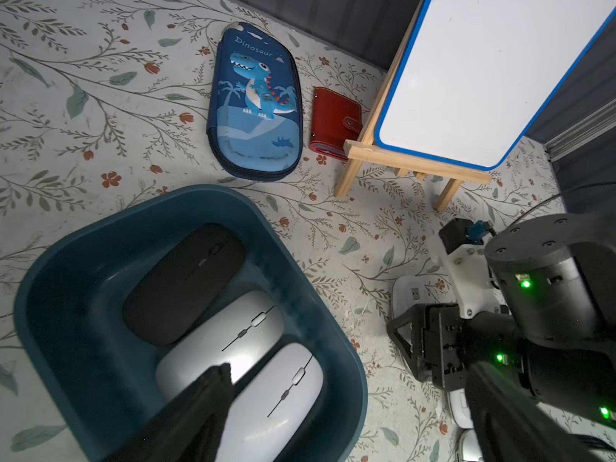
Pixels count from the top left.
- To keep a napkin apart from the black mouse, which side of the photo, left or right, should it be placed on?
= right
- Which direction in the camera image, left or right, would you advise sending the gripper so it ends up nearer the black mouse?
= left
